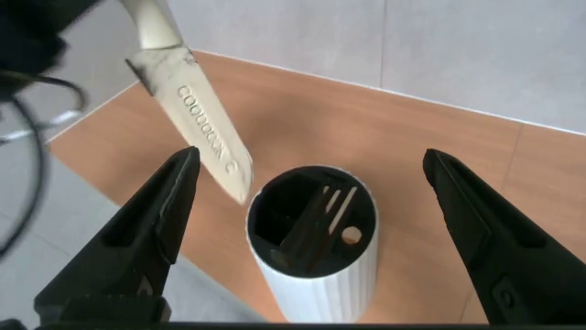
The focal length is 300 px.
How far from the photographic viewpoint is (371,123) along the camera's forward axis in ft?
2.33

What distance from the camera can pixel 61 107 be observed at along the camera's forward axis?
0.90m

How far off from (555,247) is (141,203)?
11.1cm

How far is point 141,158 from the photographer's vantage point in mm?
790

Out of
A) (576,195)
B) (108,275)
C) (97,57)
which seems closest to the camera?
(108,275)

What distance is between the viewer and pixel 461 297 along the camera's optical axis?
1.387ft

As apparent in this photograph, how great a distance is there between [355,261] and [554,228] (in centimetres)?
38.5

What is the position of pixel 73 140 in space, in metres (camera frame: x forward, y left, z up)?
(0.929, 0.686, 0.069)

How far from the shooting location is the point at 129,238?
0.261 feet

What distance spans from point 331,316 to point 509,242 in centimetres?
33.0

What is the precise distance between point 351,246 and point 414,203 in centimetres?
27.9

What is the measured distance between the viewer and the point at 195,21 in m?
1.04

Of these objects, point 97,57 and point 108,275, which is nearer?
point 108,275

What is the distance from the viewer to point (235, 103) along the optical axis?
0.88 metres

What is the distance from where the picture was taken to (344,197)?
34.9 cm

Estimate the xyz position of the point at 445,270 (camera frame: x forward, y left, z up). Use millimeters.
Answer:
(452, -236, -165)

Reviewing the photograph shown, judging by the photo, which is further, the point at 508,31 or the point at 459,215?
the point at 508,31

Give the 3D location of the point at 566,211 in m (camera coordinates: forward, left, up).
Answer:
(0.481, -0.450, -0.080)

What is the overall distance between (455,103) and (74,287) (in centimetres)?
76.2

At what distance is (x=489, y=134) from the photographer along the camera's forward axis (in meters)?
0.61

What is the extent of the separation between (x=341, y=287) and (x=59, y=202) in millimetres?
1041

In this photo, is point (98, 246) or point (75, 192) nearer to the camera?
point (98, 246)

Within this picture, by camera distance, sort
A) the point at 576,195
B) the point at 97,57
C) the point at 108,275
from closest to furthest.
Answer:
the point at 108,275 < the point at 576,195 < the point at 97,57
